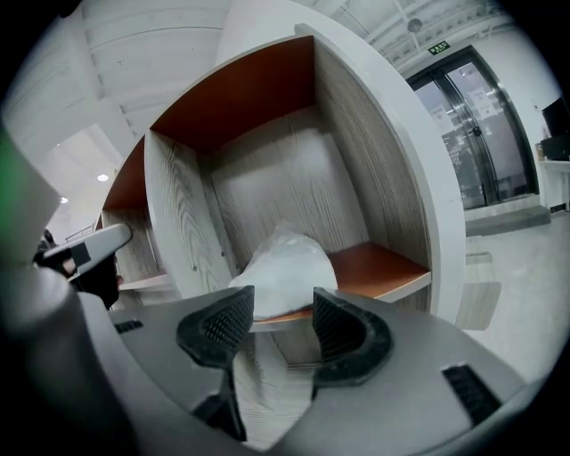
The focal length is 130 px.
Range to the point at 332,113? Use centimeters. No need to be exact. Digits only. 16
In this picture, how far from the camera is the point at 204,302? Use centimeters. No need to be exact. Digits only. 6
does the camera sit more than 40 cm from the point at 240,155 no
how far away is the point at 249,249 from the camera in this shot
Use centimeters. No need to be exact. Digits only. 24
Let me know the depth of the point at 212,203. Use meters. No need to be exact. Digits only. 0.23
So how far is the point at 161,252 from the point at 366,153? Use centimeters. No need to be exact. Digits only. 25
